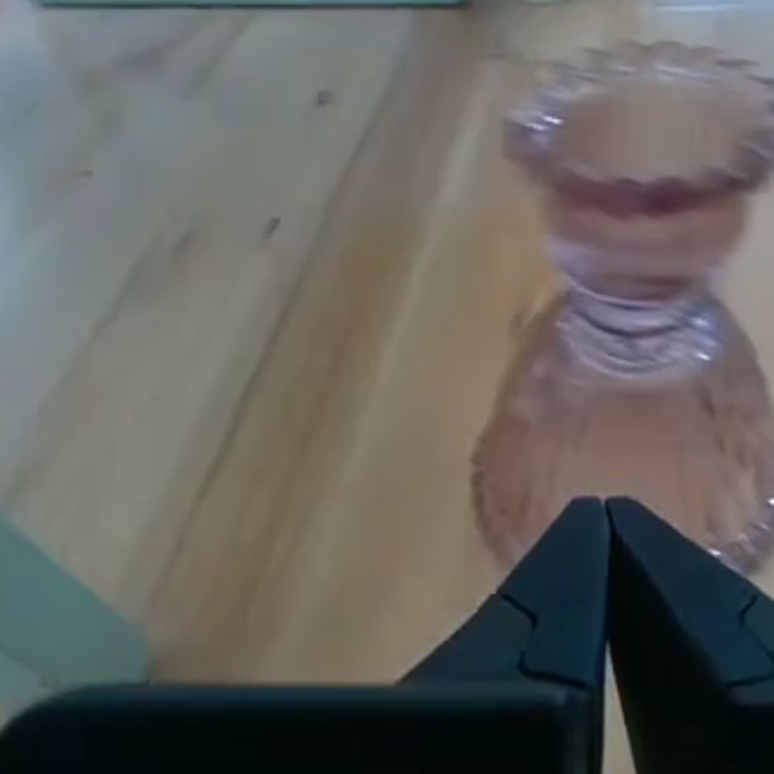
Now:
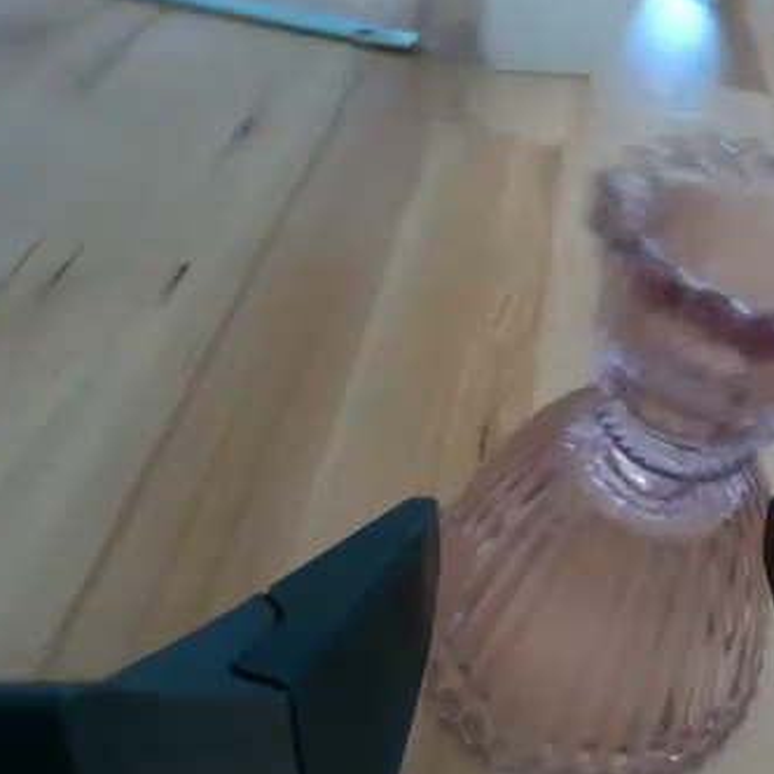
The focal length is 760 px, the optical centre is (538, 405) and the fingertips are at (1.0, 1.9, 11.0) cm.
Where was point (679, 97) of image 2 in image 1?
out of view
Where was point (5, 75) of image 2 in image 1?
[137, 91]
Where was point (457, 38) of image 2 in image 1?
out of view
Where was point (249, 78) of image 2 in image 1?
[325, 54]
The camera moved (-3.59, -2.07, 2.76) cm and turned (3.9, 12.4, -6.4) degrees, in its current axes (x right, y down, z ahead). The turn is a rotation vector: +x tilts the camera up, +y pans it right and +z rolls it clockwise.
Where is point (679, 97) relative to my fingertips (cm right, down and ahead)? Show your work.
Same point in image 1: out of view, so can't triangulate
Depth by eye ≈ 32.6 cm
Right of the camera = (x - centre x) * depth / focal length = (679 - 538) * 32.6 / 760 = 6.0 cm
Down from the camera = (y - centre y) * depth / focal length = (97 - 405) * 32.6 / 760 = -13.2 cm
From the fingertips = (right, down, depth) - fingertips = (6.0, -13.2, 32.6) - (1.0, 1.9, 11.0) = (5.0, -15.1, 21.6) cm
Between the fingers? no
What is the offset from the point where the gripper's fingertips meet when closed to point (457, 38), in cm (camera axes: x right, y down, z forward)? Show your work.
Same point in image 1: out of view, so can't triangulate
Depth by eye ≈ 30.6 cm
Right of the camera = (x - centre x) * depth / focal length = (457 - 538) * 30.6 / 760 = -3.3 cm
Down from the camera = (y - centre y) * depth / focal length = (38 - 405) * 30.6 / 760 = -14.8 cm
From the fingertips = (right, down, depth) - fingertips = (-3.3, -14.8, 30.6) - (1.0, 1.9, 11.0) = (-4.3, -16.7, 19.6) cm
Between the fingers? no
